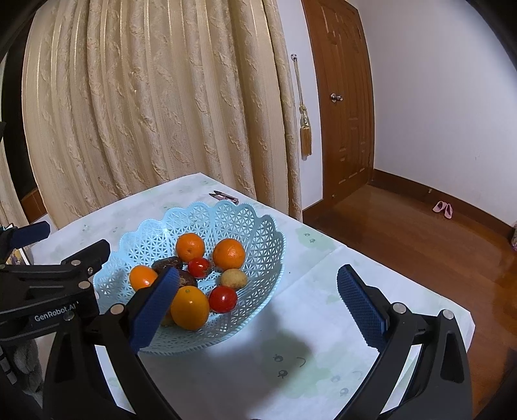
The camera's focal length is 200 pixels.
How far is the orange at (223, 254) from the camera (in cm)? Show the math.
True span ≈ 3.7 cm
Opposite edges: (212, 256), (245, 252)
Span in the image = √((245 - 212)² + (256 - 252)²) = 33 px
Distance from the camera = focal length × true span / span in the image = 200 × 3.7 / 33 = 22.4 cm
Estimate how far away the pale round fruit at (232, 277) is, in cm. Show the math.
True span ≈ 2.7 cm
Opposite edges: (222, 274), (247, 283)
Span in the image = √((247 - 222)² + (283 - 274)²) = 27 px
Distance from the camera = focal length × true span / span in the image = 200 × 2.7 / 27 = 20.0 cm
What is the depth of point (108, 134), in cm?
48.9
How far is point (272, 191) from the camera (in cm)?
98.5
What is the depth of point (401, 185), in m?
1.786
